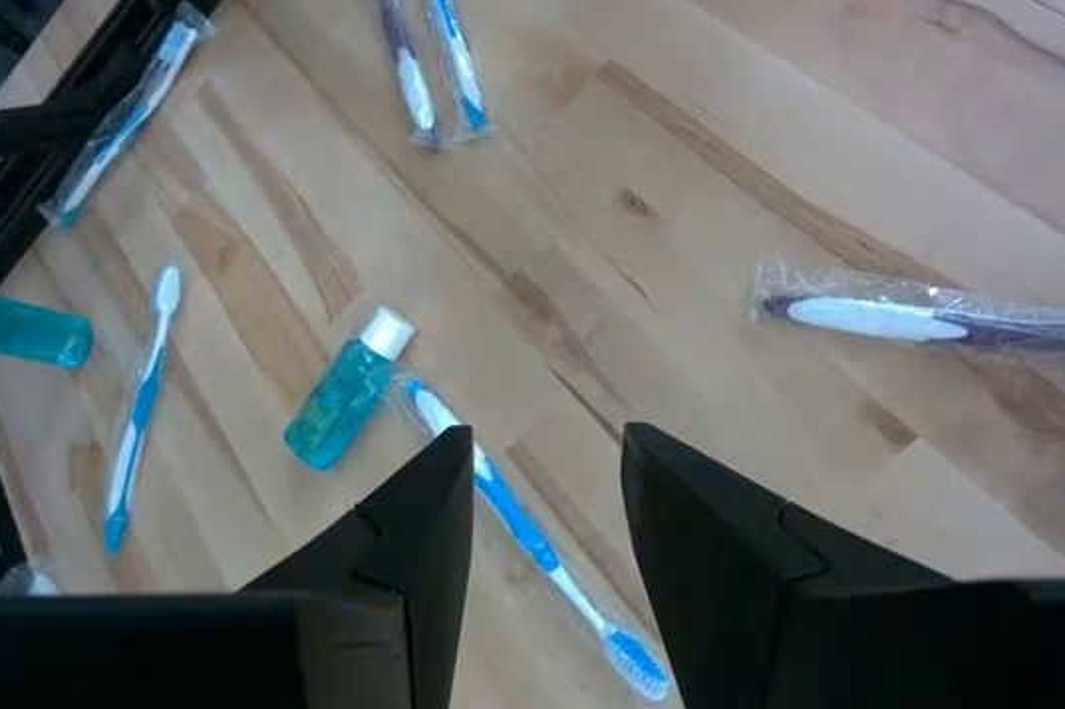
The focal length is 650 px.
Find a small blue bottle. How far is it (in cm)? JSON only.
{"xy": [326, 425], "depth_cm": 33.7}
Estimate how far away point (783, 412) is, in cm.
26.4
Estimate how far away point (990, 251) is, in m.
0.245
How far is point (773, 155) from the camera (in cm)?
28.7
